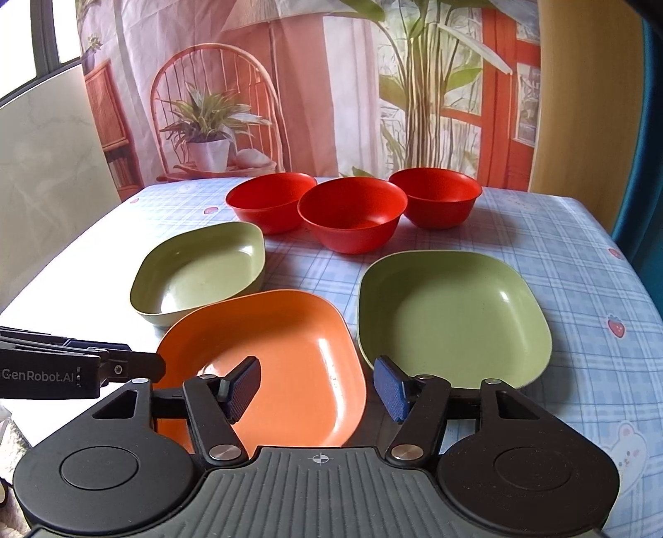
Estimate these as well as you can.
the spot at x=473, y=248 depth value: 318 mm
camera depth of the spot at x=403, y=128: 507 mm
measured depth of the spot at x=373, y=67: 451 mm
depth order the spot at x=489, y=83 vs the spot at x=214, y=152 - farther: The spot at x=214, y=152
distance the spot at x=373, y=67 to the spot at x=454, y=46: 157 mm
